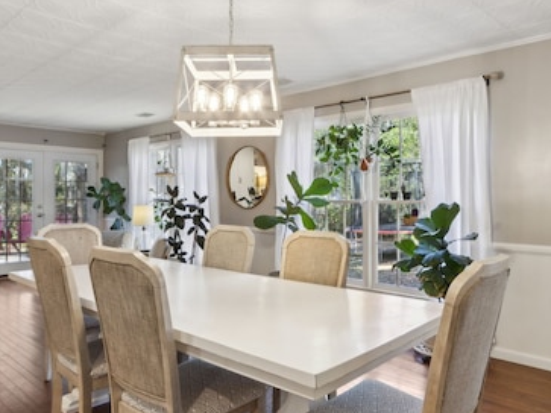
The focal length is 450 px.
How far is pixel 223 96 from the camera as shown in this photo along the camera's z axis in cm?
212

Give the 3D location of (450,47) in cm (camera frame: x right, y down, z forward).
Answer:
(135, -122, 344)

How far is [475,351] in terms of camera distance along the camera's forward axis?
136cm

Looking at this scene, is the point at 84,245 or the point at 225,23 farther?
the point at 84,245

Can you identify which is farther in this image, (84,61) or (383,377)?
(84,61)

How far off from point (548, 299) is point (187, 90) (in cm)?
284

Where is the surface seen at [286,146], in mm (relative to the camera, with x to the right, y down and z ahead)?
(121, -622, 4685)

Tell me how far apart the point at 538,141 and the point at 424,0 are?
4.60 feet

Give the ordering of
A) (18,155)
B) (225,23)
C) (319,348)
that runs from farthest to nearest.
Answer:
(18,155), (225,23), (319,348)

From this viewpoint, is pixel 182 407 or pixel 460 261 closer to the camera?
pixel 182 407

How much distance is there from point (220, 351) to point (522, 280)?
8.91 feet

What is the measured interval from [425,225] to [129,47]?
2584 millimetres

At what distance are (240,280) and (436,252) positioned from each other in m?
1.40

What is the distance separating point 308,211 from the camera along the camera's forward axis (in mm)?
4619

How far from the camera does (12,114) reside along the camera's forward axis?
6.31 meters

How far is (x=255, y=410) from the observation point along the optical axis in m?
1.85

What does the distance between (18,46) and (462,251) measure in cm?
372

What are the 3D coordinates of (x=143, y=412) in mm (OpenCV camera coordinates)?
(-488, 767, 1696)

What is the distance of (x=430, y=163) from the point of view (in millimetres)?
3677

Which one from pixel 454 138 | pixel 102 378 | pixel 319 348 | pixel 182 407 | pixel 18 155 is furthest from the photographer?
pixel 18 155

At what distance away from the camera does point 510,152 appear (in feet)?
10.9

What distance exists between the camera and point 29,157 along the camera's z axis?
7.24 metres

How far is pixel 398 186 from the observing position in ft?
13.4
